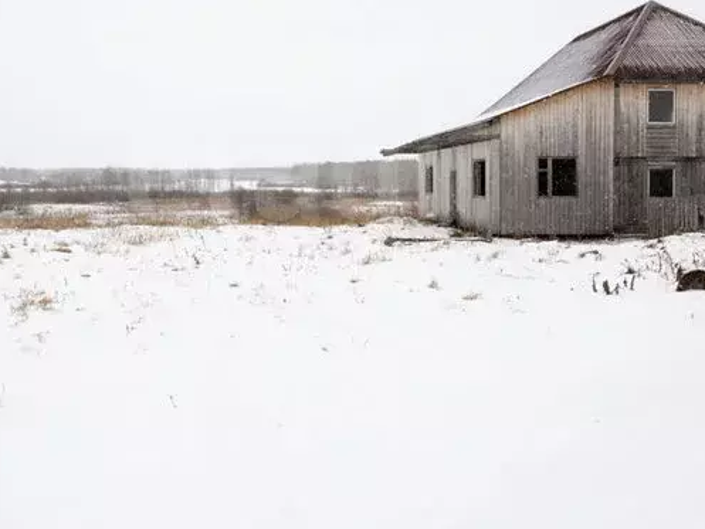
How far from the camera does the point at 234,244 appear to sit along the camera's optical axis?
17.2m

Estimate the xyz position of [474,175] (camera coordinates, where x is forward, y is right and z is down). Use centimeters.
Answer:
(2356, 424, -320)

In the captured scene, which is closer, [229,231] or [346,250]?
[346,250]

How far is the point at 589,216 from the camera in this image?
20.5 m

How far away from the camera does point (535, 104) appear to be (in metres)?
20.5

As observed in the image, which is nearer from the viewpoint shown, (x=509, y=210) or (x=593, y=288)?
(x=593, y=288)

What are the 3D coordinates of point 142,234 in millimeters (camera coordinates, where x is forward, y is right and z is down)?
(19589, -6432, -901)

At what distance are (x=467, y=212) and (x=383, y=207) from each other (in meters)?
20.1

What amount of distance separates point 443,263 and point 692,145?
1140 cm

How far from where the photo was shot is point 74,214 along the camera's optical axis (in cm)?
3467

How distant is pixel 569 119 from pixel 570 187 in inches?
81.7

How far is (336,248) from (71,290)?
7.73m

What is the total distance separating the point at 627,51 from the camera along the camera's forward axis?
20.8 metres

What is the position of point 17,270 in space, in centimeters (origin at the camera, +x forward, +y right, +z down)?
(1235, -654, 13)

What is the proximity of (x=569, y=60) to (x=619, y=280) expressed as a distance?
16254 millimetres

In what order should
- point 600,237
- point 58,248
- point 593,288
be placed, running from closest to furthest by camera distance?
point 593,288
point 58,248
point 600,237

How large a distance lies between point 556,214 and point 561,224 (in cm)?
32

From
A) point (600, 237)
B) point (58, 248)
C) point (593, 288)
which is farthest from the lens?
point (600, 237)

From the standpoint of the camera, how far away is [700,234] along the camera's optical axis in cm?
1772

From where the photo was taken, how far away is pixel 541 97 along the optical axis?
19.5 m

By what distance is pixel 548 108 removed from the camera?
20.4m

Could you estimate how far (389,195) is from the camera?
7573cm

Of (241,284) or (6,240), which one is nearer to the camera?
(241,284)
